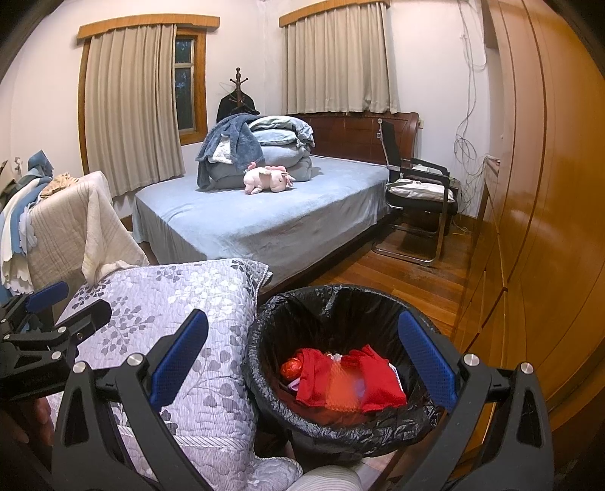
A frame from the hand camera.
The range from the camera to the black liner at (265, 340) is 36 cm.
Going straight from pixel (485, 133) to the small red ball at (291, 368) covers 236 cm.
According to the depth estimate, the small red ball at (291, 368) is 40 cm from the camera.
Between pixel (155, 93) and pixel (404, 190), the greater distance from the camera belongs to pixel (155, 93).
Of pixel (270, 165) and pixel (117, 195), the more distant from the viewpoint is pixel (117, 195).
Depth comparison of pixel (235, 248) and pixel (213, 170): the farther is pixel (213, 170).
